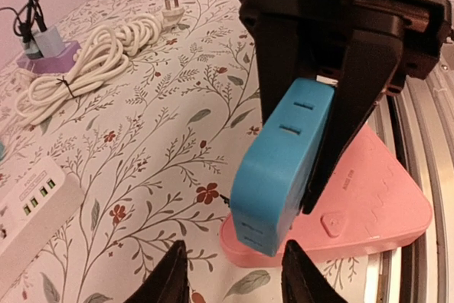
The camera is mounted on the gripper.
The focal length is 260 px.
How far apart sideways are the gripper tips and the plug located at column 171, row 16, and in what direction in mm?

Left: 98 mm.

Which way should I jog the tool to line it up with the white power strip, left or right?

Left.

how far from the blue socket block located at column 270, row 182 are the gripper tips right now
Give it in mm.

43 mm.

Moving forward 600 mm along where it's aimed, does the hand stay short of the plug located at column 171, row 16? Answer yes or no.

No.

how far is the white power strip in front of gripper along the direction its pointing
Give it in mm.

58 mm.

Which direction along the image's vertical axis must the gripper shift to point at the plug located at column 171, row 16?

Up.

